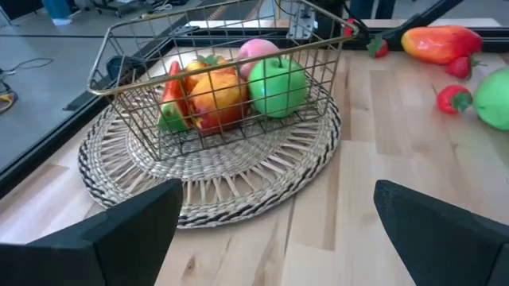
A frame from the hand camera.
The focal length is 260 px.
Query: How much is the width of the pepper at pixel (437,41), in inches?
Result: Roughly 2.6 inches
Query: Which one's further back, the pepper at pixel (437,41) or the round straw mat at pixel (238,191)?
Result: The pepper
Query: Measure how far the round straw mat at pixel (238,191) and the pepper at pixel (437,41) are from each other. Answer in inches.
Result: Roughly 16.6 inches
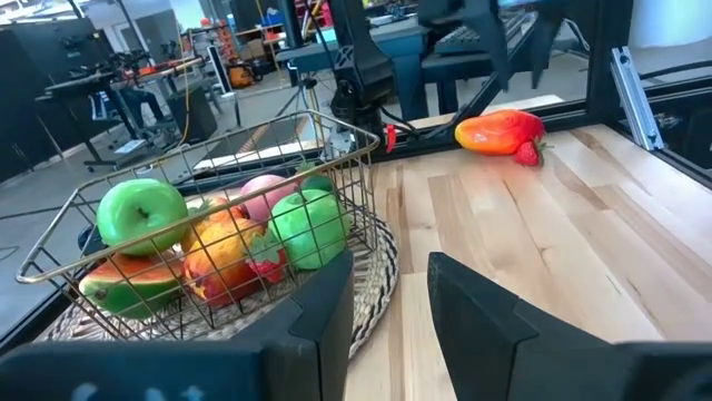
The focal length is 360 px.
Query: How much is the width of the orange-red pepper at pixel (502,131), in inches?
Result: Roughly 2.5 inches
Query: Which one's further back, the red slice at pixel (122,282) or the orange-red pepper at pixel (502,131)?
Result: The orange-red pepper
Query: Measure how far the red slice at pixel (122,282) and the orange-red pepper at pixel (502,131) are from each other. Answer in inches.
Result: Roughly 18.6 inches
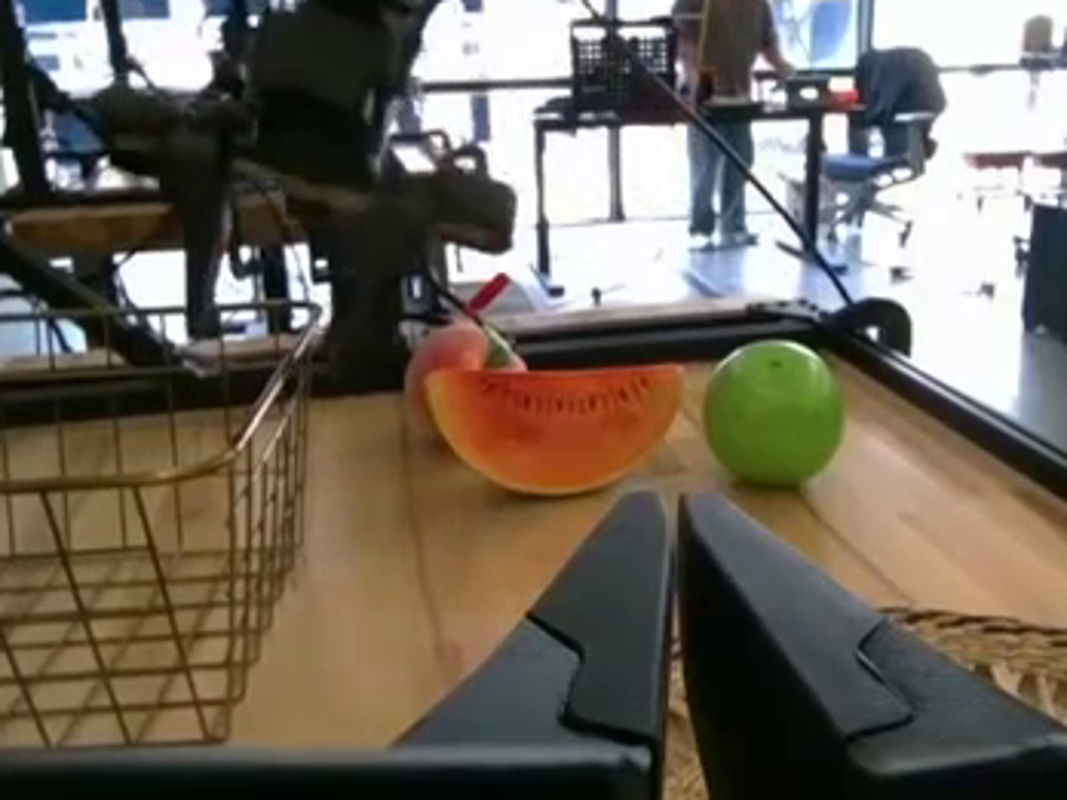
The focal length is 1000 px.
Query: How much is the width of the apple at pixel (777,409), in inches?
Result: Roughly 3.0 inches
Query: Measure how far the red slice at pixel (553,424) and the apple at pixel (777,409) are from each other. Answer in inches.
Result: Roughly 4.9 inches
